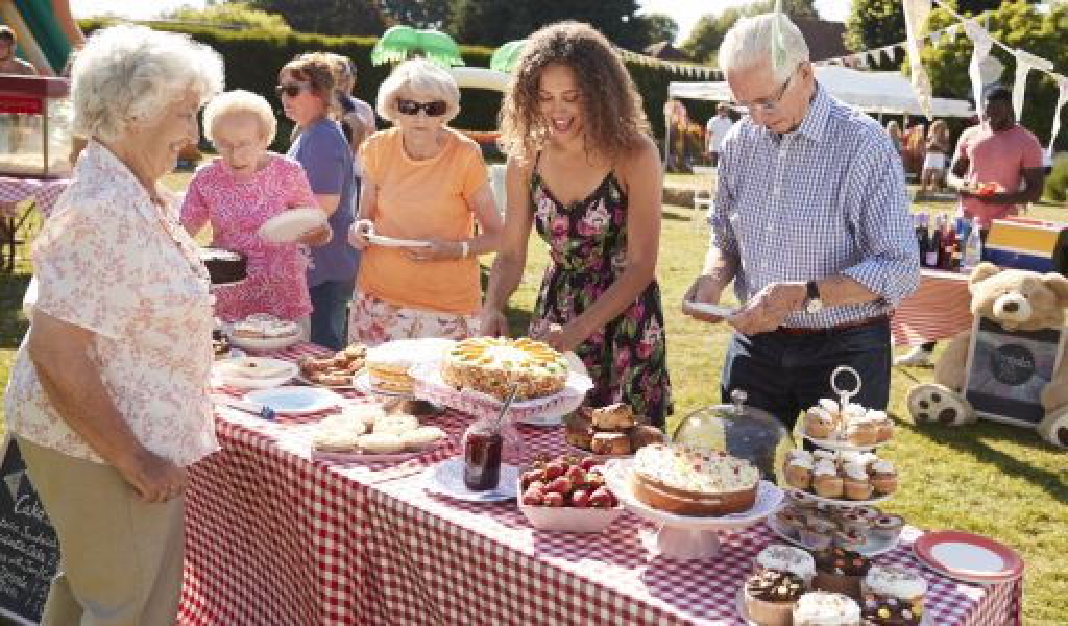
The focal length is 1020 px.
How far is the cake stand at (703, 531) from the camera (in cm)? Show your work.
Edges: (601, 471), (783, 501)
True span ≈ 34.9 cm
Span in pixels = sqrt((783 - 601)^2 + (501 - 471)^2) = 184 px
Distance = focal length * true span / span in pixels = 1020 * 34.9 / 184 = 193.5 cm
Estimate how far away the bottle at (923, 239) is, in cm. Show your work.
Edges: (923, 212), (923, 266)
True span ≈ 30.0 cm
Span in pixels = 266 - 212 = 54 px
Distance = focal length * true span / span in pixels = 1020 * 30.0 / 54 = 566.7 cm
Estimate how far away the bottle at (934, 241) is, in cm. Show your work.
Edges: (937, 215), (930, 267)
True span ≈ 30.1 cm
Span in pixels = sqrt((937 - 930)^2 + (267 - 215)^2) = 52 px
Distance = focal length * true span / span in pixels = 1020 * 30.1 / 52 = 590.4 cm
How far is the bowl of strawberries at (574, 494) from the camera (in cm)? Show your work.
Edges: (517, 502), (619, 502)
True span ≈ 20.3 cm
Span in pixels = 619 - 517 = 102 px
Distance = focal length * true span / span in pixels = 1020 * 20.3 / 102 = 203.0 cm
